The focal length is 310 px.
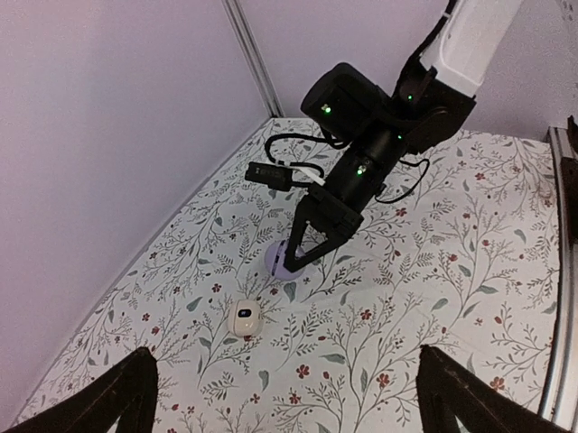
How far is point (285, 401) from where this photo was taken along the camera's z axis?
31.3cm

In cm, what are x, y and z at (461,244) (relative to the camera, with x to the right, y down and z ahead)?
(24.4, 4.4, 38.2)

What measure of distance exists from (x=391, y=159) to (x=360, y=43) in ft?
1.41

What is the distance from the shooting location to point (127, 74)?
51.9 centimetres

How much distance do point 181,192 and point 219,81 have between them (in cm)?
29.1

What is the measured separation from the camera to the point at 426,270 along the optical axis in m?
0.38

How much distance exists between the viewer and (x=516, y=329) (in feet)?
0.90

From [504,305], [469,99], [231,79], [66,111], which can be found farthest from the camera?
[231,79]

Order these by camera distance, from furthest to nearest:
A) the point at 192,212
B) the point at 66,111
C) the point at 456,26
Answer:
the point at 192,212 > the point at 66,111 > the point at 456,26

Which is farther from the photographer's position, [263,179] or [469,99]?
[263,179]

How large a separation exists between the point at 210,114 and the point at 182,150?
120 millimetres

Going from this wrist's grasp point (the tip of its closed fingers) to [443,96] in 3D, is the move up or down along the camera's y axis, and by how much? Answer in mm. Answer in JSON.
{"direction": "up", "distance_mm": 161}

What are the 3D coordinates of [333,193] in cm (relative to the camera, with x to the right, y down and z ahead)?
(5.1, -2.0, 32.7)

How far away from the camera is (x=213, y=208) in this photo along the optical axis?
62.0 cm

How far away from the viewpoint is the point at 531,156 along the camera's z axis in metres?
0.44

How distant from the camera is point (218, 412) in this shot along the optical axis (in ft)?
1.06

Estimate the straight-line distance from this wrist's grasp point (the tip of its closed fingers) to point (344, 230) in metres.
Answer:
0.23

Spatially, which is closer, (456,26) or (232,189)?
(456,26)

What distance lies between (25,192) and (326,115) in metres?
0.51

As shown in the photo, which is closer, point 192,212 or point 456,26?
point 456,26

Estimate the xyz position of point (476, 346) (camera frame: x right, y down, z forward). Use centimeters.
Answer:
(21.6, 15.3, 28.2)

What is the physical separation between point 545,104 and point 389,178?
1.254ft

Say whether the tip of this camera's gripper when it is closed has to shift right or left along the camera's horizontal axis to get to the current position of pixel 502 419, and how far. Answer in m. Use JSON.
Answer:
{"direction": "right", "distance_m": 0.050}

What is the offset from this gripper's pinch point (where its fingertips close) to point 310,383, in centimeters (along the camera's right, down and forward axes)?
(2.7, 14.8, 22.8)

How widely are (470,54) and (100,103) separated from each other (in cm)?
59.0

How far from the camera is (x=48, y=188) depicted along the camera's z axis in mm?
438

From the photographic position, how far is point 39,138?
407mm
